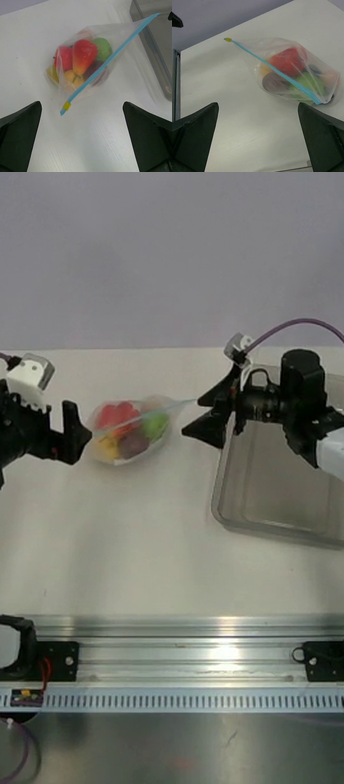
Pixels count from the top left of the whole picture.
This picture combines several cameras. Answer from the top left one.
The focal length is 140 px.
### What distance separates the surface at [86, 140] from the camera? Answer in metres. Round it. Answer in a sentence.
From where the picture was taken, the surface at [86, 140] is about 0.39 m away.

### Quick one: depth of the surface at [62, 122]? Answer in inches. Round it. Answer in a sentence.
The surface at [62, 122] lies at roughly 16 in from the camera.

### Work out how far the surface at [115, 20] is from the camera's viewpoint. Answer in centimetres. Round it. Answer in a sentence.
The z-distance from the camera to the surface at [115, 20] is 52 cm.

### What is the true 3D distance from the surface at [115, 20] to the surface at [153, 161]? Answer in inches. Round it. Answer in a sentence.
Taking depth into account, the surface at [115, 20] and the surface at [153, 161] are 21 in apart.

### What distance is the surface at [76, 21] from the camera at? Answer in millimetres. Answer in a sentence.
Looking through the camera, the surface at [76, 21] is about 506 mm away.

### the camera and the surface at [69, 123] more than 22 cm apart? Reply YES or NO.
YES

